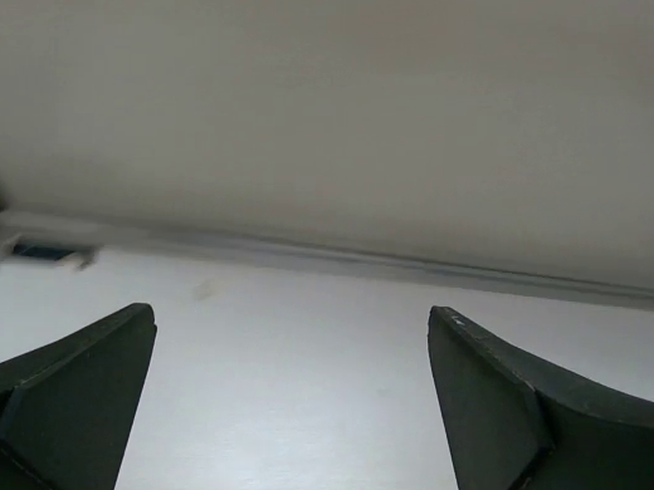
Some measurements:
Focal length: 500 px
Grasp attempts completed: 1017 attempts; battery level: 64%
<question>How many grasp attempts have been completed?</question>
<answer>1017 attempts</answer>
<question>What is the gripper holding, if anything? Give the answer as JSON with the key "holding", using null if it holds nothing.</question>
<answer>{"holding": null}</answer>
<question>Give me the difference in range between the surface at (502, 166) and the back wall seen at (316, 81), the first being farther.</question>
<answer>~91 mm.</answer>
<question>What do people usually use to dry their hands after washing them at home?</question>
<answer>A towel</answer>
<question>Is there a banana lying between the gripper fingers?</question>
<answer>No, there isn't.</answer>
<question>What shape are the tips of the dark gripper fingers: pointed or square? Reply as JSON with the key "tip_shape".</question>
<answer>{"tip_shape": "pointed"}</answer>
